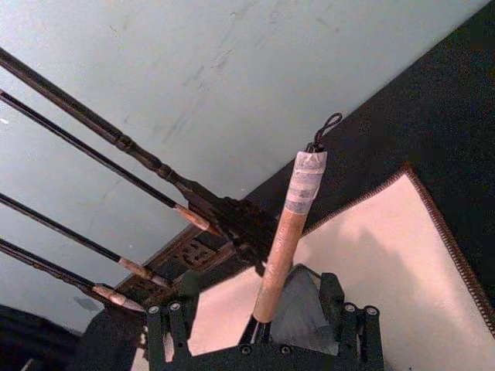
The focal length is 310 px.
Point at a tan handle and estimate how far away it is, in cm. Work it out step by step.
Pixel: (281, 247)
Edge pixels: (276, 232), (300, 239)
Apparent size = sqrt((300 - 276)^2 + (239 - 232)^2) = 25 px
True size ≈ 1.3 cm
Depth = focal length * true size / apparent size = 310 * 1.3 / 25 = 16.1 cm
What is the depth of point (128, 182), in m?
0.516
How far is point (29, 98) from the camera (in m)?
0.425
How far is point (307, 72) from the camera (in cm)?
37.1
